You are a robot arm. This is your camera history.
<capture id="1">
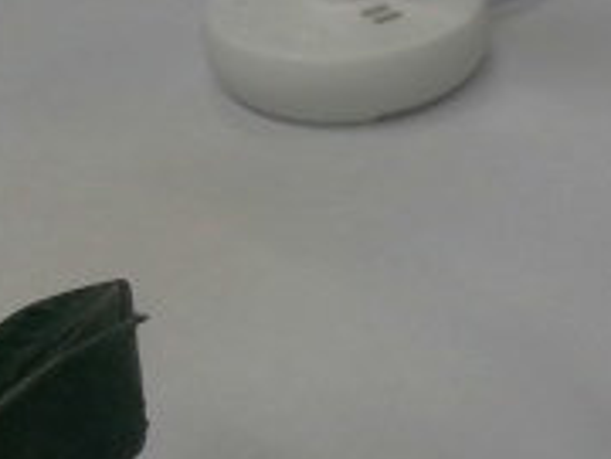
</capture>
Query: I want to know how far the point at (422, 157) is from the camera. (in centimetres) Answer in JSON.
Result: {"estimate_cm": 26.2}
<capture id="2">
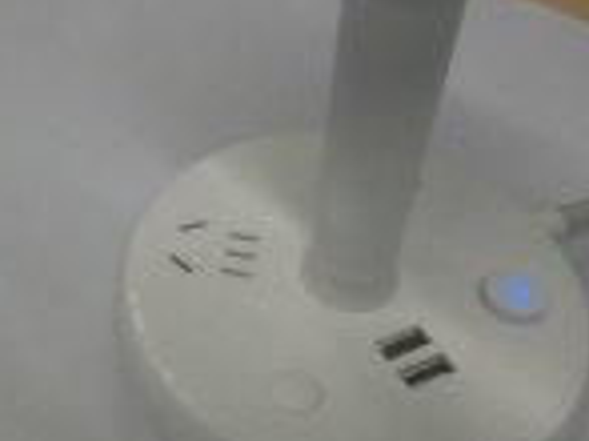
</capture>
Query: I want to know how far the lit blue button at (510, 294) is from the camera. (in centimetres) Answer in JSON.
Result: {"estimate_cm": 23.1}
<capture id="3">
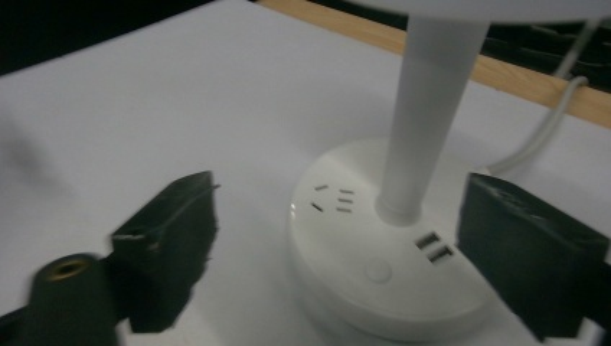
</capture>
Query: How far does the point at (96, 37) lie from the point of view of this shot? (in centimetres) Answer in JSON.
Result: {"estimate_cm": 41.5}
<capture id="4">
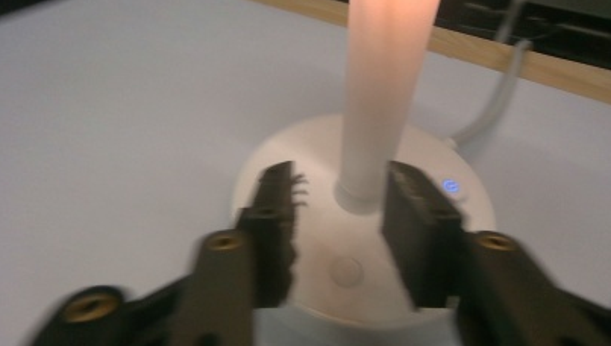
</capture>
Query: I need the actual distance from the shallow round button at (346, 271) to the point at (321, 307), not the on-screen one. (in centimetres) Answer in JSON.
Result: {"estimate_cm": 1.6}
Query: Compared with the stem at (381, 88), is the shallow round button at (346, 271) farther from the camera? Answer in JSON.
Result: {"estimate": true}
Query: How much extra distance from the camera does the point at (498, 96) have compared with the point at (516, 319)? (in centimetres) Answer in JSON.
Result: {"estimate_cm": 19.2}
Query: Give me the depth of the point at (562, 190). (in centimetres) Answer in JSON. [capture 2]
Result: {"estimate_cm": 30.7}
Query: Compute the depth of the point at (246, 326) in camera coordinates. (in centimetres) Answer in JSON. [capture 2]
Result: {"estimate_cm": 21.8}
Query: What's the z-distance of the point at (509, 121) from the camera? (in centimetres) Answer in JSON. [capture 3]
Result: {"estimate_cm": 25.4}
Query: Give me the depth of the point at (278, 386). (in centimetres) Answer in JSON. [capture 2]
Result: {"estimate_cm": 20.7}
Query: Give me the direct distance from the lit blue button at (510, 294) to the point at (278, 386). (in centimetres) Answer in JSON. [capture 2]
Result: {"estimate_cm": 6.3}
